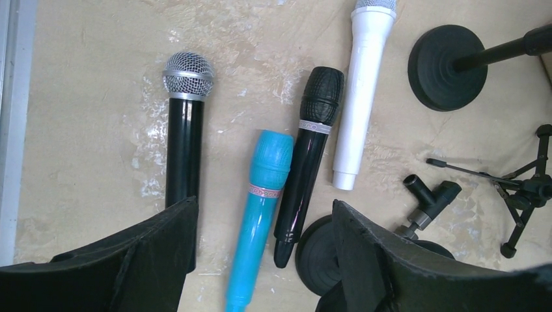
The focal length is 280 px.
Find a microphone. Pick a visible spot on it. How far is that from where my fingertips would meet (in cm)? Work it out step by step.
Where the fingertips would meet: at (265, 204), depth ≈ 14.8 cm
Microphone: at (323, 93), depth ≈ 30.0 cm
Ahead = object depth - fingertip depth = 30.0 - 14.8 = 15.2 cm
Right of the fingertips ≈ 5.4 cm
Down from the fingertips ≈ -9.3 cm
Distance = √(ahead² + right² + down²) = √(15.2² + 5.4² + (-9.3)²) = 18.6 cm
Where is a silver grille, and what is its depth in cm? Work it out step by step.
Pixel: (189, 74)
Edge pixels: (162, 73), (212, 77)
Apparent size = √((212 - 162)² + (77 - 73)²) = 50 px
Real size ≈ 4.7 cm
Depth = focal length × real size / apparent size = 280 × 4.7 / 50 = 26.3 cm
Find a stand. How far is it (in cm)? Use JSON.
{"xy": [532, 188], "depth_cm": 33.2}
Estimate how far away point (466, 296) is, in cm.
4.7
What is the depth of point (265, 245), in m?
0.34
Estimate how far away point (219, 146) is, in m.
0.32
